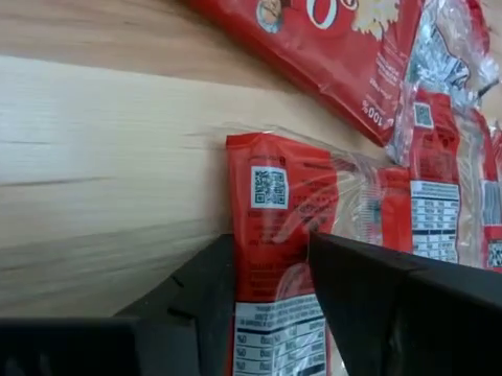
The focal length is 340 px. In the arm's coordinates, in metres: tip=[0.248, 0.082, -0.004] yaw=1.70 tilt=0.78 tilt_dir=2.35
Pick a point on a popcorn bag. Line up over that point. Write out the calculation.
Popcorn bag: pixel (335, 42)
Going straight down, the gripper lands at: (268, 250)
Error right in the image ≈ 0.028 m
Error up in the image ≈ 0.076 m
Image right, in the arm's axes = (cos(yaw), sin(yaw)) = (cos(1.70), sin(1.70)) = (-0.129, 0.992)
Image up, in the arm's axes = (-sin(yaw), cos(yaw)) = (-0.992, -0.129)
Move = error right × image right + error up × image up = 0.028 × (-0.129, 0.992) + 0.076 × (-0.992, -0.129) = (-0.079, 0.018) m
Goal = tip + move = (0.248, 0.082) + (-0.079, 0.018) = (0.169, 0.100) m
Length of the move = √((-0.079)² + 0.018²) = 0.081 m
Lined up before moving (within 0.02 m)? 0.081 ≥ 0.02, so no
